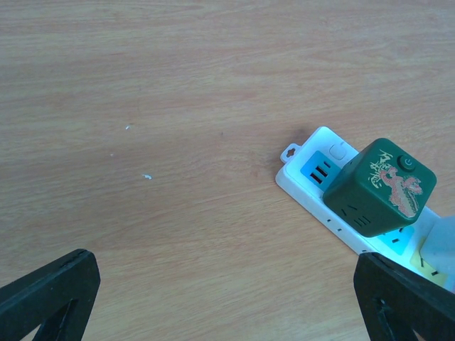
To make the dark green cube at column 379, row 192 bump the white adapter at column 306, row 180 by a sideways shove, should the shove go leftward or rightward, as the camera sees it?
Leftward

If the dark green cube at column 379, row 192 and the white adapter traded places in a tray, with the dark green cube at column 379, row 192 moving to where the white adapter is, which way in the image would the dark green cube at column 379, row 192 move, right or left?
Left

